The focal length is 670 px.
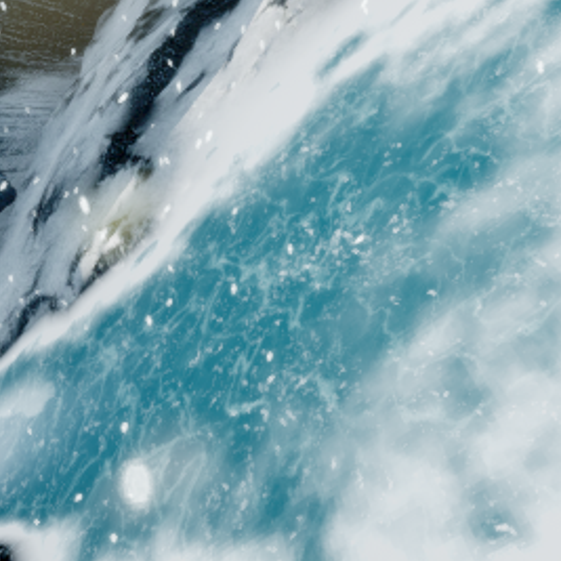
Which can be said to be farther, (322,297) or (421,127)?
(421,127)

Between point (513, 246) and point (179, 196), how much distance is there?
15.9 feet

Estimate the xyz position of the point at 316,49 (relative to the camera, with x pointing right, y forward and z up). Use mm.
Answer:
(322, 8134, 2610)

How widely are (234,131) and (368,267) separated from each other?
373 centimetres

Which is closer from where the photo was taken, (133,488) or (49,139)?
(133,488)

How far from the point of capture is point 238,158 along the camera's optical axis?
7.95 meters

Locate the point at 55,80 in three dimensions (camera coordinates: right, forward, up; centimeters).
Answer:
(-642, 1859, 566)

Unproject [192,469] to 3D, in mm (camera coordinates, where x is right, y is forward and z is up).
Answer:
(-734, 5380, -1551)

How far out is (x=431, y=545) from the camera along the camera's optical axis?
11.8 ft

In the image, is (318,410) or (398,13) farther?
(398,13)

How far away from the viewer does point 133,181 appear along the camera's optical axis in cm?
979

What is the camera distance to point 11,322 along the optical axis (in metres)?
10.5

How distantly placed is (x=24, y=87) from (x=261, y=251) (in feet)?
48.6

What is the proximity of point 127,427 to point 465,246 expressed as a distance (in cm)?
366

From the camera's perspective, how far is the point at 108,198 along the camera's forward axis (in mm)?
10082

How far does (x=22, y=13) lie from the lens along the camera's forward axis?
20.9 meters

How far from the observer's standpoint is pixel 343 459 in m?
4.40

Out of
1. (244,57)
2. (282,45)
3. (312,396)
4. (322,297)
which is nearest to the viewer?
(312,396)

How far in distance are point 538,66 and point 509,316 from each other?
84.3 inches

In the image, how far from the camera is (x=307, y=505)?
4325 millimetres

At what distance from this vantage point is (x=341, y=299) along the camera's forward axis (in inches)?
214

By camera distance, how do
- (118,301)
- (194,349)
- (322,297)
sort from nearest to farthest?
(322,297)
(194,349)
(118,301)

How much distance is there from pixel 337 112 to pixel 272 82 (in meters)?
1.65
